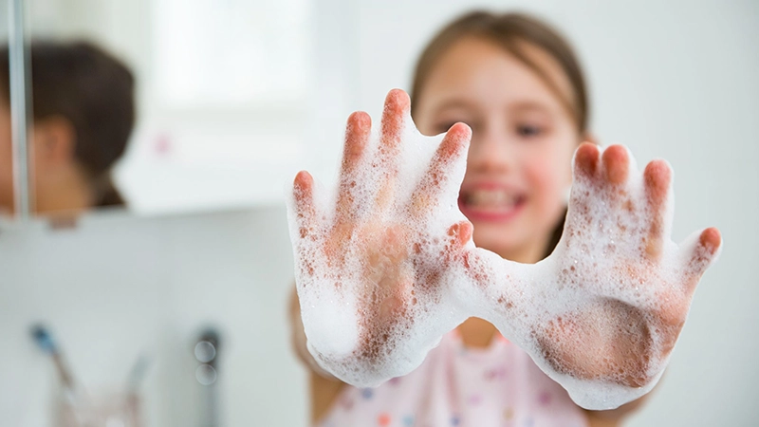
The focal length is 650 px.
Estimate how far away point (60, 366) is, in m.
0.81
